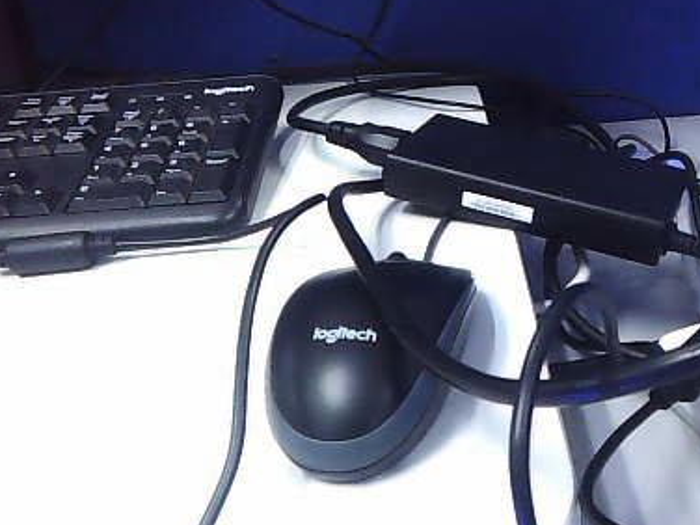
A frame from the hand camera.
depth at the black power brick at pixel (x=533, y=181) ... 0.359m
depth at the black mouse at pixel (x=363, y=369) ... 0.244m
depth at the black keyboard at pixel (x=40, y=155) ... 0.447m
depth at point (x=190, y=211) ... 0.391m
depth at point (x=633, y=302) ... 0.401m
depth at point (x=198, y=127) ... 0.456m
